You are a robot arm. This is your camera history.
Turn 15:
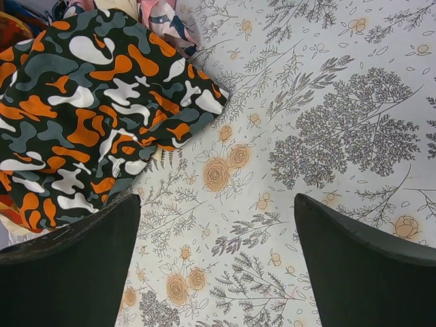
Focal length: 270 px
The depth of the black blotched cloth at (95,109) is 35 centimeters.
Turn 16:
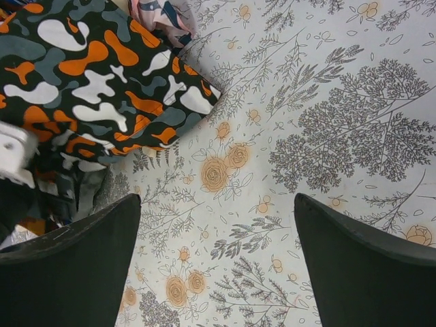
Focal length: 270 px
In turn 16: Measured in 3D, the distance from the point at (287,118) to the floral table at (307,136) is 3 centimeters.
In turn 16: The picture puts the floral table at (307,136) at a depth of 27 centimeters.
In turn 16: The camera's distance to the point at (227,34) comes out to 33 centimeters.
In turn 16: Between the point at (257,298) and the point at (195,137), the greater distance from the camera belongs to the point at (195,137).
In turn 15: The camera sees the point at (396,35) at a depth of 25 centimeters.
